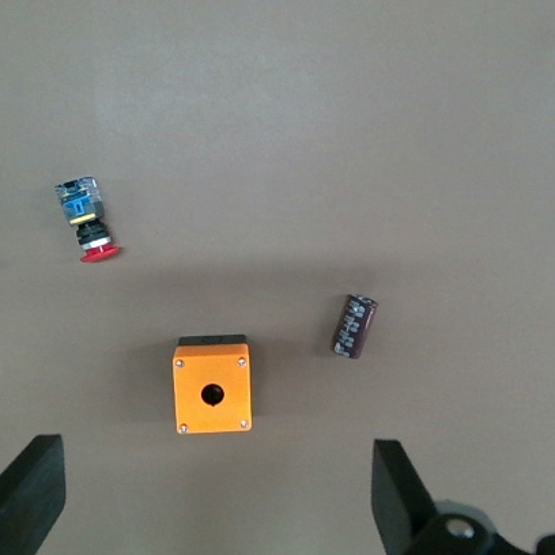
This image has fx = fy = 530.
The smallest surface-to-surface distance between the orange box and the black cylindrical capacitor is 4 inches.
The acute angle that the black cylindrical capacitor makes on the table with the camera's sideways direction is 73°.
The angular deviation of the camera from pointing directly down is 13°.
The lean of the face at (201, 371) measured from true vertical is 87°.
